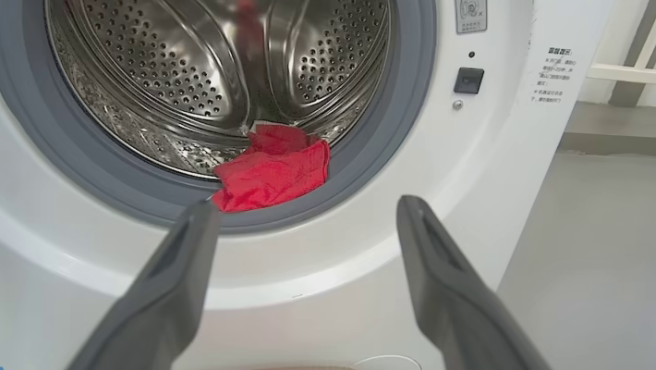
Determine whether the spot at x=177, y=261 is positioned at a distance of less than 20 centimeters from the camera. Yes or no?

Yes.

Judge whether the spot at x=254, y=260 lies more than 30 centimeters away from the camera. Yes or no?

Yes.

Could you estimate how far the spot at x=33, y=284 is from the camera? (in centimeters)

41.0

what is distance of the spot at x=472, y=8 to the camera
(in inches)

13.7

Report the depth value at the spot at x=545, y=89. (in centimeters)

37.3

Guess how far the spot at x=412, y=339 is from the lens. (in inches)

20.7

